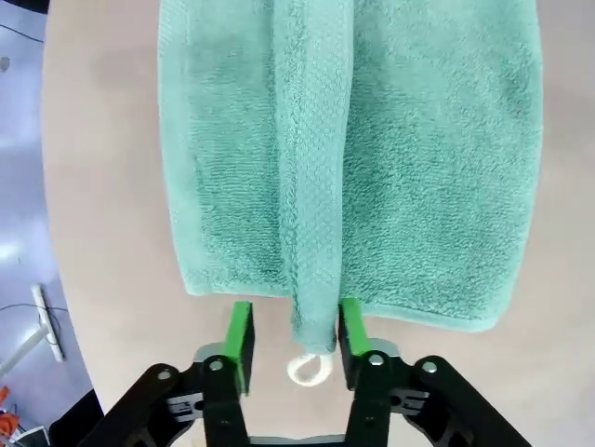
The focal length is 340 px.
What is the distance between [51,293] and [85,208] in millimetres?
1658

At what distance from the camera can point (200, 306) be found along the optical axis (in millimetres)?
189

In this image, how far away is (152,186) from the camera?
0.168 m

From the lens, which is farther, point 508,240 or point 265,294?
point 265,294

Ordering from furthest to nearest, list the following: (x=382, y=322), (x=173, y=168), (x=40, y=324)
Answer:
(x=40, y=324), (x=382, y=322), (x=173, y=168)

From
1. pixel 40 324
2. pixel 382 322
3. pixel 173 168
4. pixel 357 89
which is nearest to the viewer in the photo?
pixel 357 89

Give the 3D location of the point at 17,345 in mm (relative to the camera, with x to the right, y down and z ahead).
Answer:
(-1845, 770, 1571)

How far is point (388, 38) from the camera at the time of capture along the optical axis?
12.6 centimetres

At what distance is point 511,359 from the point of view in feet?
0.595

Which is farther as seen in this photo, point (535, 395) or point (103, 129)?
point (535, 395)

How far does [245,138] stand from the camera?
0.488 feet

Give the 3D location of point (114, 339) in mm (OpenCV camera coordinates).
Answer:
(-131, 79, 210)

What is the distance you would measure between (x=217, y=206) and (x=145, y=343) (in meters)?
0.119

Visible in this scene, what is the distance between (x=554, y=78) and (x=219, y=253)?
200 mm

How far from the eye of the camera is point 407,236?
148mm

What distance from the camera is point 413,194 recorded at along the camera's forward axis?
0.472 ft

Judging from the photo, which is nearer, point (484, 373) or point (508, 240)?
point (508, 240)

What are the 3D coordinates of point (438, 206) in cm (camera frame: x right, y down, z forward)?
(6.4, -1.0, 14.3)

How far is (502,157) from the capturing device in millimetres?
130

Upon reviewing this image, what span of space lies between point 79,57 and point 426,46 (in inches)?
7.21

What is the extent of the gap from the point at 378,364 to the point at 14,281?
6.734 ft

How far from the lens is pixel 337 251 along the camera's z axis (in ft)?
0.450

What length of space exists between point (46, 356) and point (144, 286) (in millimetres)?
2105
